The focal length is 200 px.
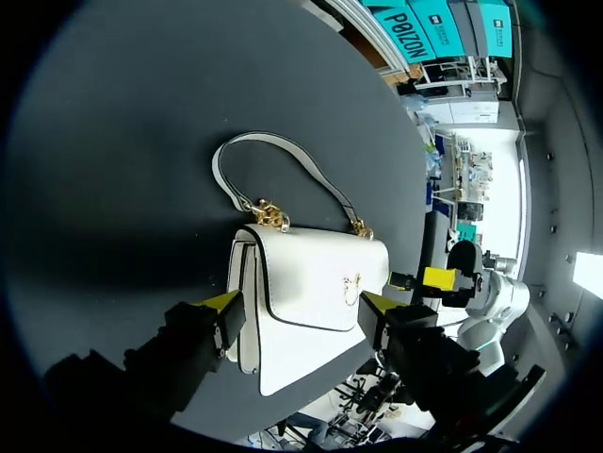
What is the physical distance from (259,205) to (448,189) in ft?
14.760

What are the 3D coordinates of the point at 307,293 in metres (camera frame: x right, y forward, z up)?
(0.005, 0.141, -0.051)

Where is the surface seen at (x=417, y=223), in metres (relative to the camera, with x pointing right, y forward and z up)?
(0.366, 0.550, 0.005)

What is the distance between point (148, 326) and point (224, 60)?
230 mm

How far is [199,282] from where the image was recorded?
0.447 ft

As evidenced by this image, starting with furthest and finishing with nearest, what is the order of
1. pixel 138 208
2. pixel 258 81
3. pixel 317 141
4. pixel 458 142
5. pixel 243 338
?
pixel 458 142 → pixel 317 141 → pixel 258 81 → pixel 243 338 → pixel 138 208

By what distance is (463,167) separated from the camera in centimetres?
311.5

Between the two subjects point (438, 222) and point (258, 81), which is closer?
point (258, 81)

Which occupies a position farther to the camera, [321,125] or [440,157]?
[440,157]

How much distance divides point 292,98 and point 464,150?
476.3cm

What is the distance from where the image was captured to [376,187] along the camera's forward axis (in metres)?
0.318

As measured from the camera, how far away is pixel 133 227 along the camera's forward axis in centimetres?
9.9

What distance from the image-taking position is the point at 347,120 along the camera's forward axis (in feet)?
0.816

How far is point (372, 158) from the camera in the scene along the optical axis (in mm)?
303

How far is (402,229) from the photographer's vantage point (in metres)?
0.438

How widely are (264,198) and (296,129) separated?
0.266ft

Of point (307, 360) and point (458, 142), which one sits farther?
point (458, 142)

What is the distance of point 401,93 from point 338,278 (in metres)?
3.647

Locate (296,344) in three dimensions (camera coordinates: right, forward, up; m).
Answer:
(-0.004, 0.137, -0.094)

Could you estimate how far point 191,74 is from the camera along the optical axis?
10.8 cm

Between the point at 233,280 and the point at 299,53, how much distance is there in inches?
10.27

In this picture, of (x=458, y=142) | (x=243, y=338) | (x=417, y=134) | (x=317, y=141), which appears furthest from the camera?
(x=458, y=142)

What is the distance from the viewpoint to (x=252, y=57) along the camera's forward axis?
0.461 feet
